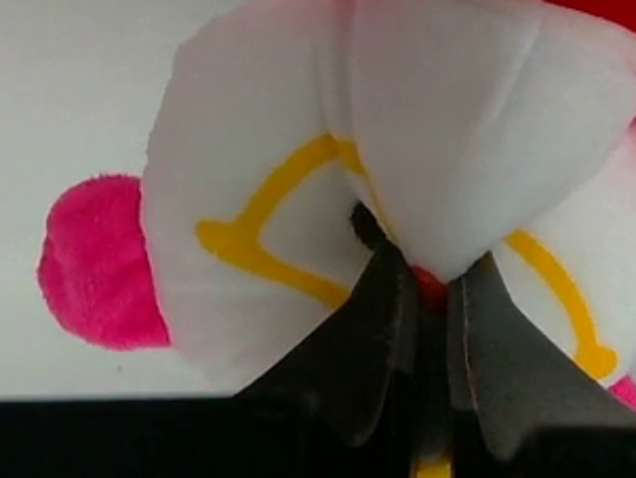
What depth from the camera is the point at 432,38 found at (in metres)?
0.121

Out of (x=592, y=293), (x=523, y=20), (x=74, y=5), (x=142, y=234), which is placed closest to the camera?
(x=523, y=20)

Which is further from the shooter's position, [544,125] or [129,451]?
[544,125]

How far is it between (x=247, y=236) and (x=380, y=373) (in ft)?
0.219

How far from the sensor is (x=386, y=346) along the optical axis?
0.306 ft

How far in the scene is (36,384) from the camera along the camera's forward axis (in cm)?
43.0

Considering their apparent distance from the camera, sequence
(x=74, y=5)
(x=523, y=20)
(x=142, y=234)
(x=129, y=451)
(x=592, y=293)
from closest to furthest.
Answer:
(x=129, y=451) < (x=523, y=20) < (x=592, y=293) < (x=142, y=234) < (x=74, y=5)

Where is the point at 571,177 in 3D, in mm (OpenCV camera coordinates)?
(40, -10, 126)

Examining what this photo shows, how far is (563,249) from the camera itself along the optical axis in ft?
0.435

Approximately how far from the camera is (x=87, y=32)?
314 millimetres

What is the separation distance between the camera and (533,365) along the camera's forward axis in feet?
0.283

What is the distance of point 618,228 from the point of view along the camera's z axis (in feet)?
0.446

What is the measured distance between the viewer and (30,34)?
319 millimetres

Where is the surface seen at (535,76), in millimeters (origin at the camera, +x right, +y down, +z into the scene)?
(32, -24, 118)

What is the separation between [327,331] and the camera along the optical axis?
9.9 centimetres

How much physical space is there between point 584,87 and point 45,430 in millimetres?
104

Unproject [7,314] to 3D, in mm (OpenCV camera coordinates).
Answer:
(-141, 33, 405)

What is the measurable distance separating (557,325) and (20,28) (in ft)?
0.834

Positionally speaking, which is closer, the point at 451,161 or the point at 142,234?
the point at 451,161

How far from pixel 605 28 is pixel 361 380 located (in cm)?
7.1

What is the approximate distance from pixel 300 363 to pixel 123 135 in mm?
263

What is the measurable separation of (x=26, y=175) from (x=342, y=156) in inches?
10.05

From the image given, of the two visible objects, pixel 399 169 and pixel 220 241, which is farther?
pixel 220 241
